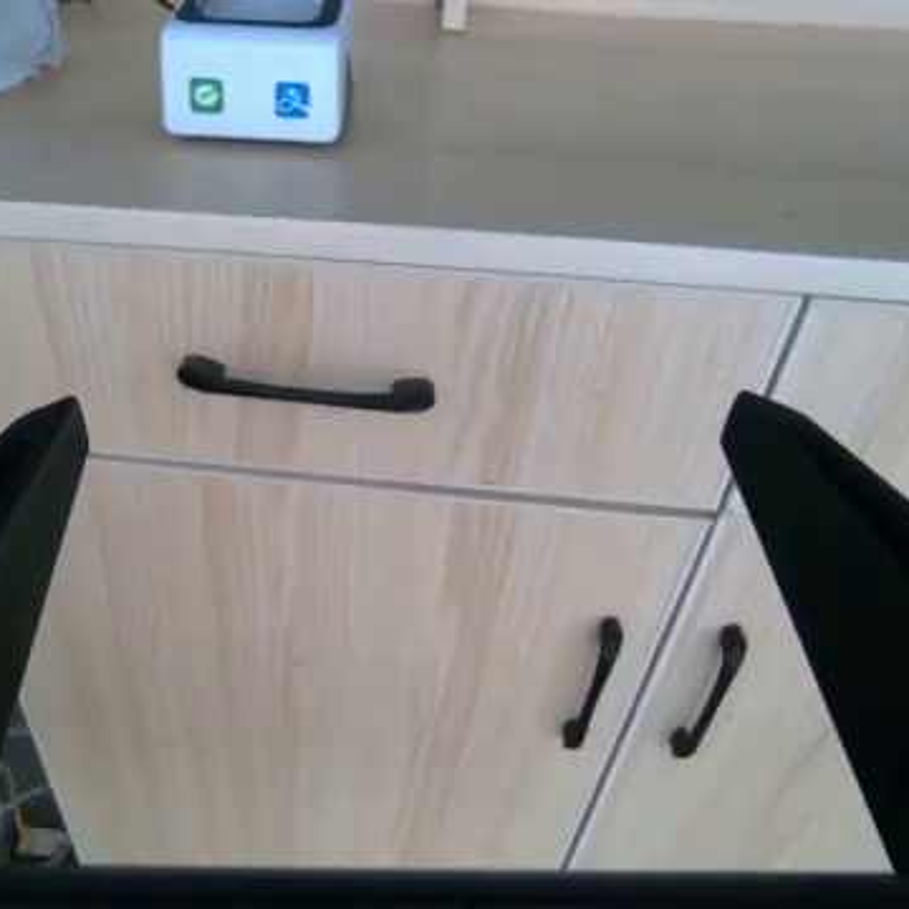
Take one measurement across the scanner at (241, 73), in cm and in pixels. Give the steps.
True span ≈ 9.2 cm
Edges: (162, 73), (349, 73)
Span in the image = 349 - 162 = 187 px
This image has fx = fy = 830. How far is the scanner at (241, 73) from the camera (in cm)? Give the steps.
Depth = focal length · true span / span in the image = 830 · 9.2 / 187 = 40.8 cm
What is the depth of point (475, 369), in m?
0.395
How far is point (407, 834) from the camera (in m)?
0.691
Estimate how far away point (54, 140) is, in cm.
42.6
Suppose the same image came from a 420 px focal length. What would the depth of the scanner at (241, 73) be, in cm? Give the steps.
Depth = focal length · true span / span in the image = 420 · 9.2 / 187 = 20.7 cm
